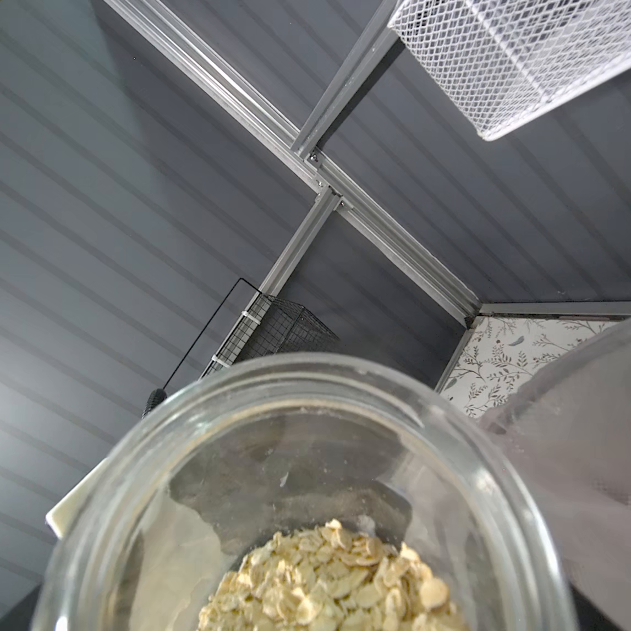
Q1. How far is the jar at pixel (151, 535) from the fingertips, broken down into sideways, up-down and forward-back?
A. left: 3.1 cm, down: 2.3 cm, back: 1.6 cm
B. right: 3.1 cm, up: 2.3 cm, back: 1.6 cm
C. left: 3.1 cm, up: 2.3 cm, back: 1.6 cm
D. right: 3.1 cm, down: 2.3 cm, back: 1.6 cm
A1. C

